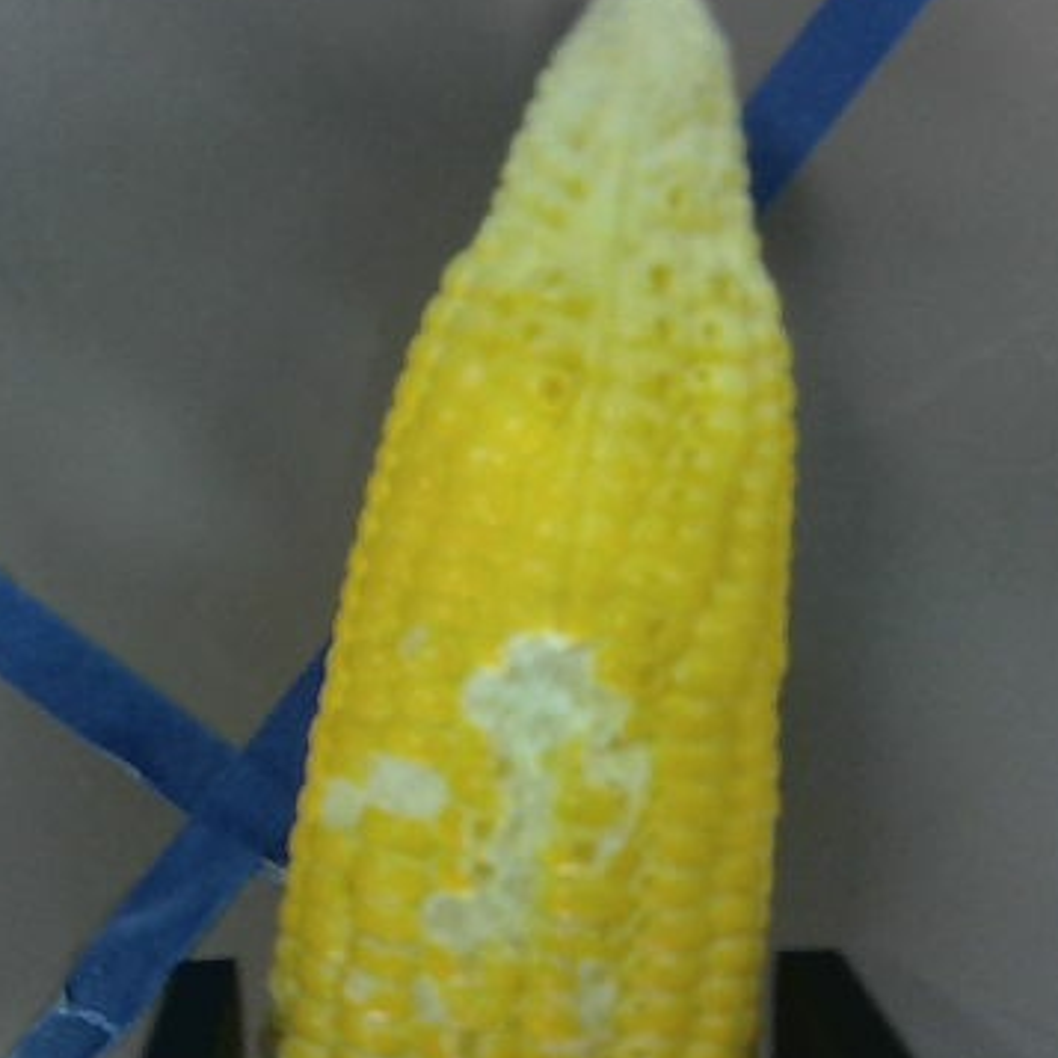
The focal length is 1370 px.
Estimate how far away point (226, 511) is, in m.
0.164
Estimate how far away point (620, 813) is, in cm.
12.7
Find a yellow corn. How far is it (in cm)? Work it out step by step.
Location: (520, 961)
Edges: (344, 593), (783, 639)
Size in the image = sqrt((783 - 344)^2 + (639 - 593)^2) = 441 px
Physical size: about 4.3 cm
Distance = focal length * physical size / size in the image = 1370 * 4.3 / 441 = 13.4 cm
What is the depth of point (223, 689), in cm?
16.5
